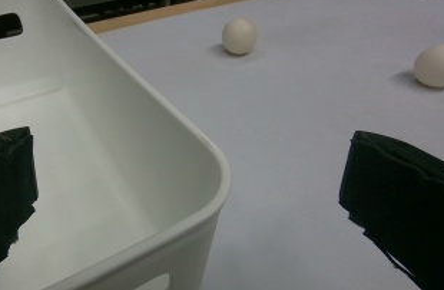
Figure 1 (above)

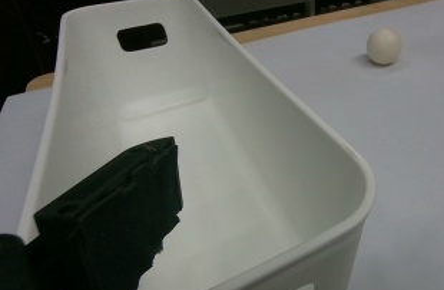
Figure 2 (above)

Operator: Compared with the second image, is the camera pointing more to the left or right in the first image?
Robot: Right.
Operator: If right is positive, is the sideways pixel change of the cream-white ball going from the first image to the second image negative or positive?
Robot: Positive.
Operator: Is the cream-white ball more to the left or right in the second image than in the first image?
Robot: Right.
